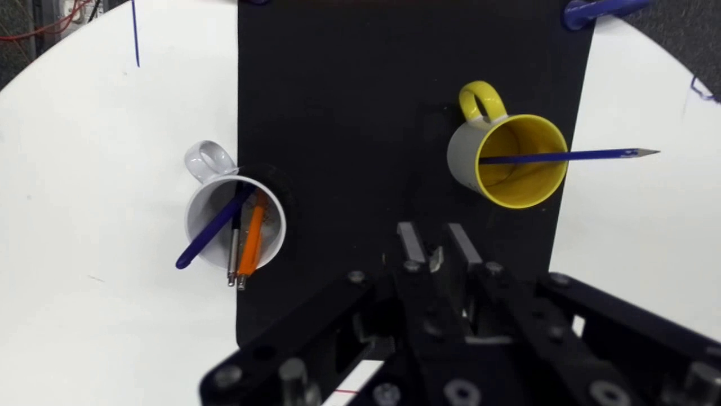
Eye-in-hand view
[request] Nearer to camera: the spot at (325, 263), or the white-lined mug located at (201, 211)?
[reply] The white-lined mug located at (201, 211)
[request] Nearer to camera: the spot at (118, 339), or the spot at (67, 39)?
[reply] The spot at (67, 39)
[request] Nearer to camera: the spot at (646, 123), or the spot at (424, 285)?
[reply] The spot at (424, 285)
